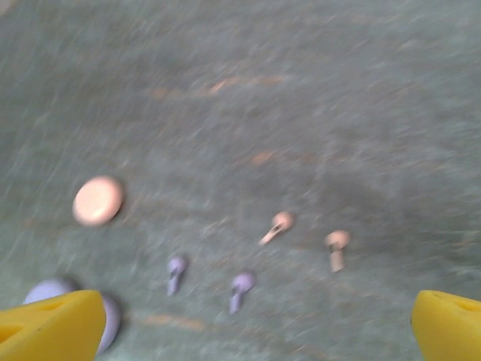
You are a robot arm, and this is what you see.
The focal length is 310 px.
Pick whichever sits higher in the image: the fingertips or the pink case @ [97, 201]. the pink case @ [97, 201]
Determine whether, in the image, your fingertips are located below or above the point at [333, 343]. above
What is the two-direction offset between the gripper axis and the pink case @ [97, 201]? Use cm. 16.2 cm to the left / 7.7 cm down
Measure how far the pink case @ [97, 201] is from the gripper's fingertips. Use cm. 27.4 cm
